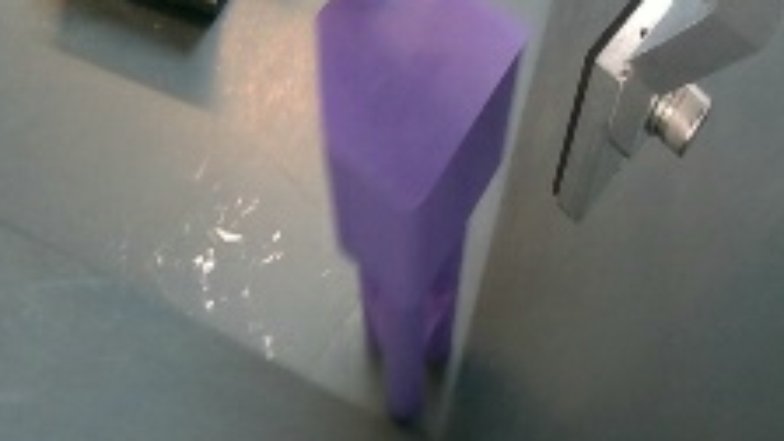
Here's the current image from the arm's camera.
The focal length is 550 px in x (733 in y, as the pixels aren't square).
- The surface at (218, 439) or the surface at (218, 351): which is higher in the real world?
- The surface at (218, 439)
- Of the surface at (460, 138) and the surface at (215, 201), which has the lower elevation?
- The surface at (215, 201)
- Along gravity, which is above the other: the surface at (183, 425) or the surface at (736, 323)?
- The surface at (736, 323)
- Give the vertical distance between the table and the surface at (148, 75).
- 0.0 cm
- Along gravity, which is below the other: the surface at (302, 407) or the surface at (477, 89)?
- The surface at (302, 407)
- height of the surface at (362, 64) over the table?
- 14.9 cm
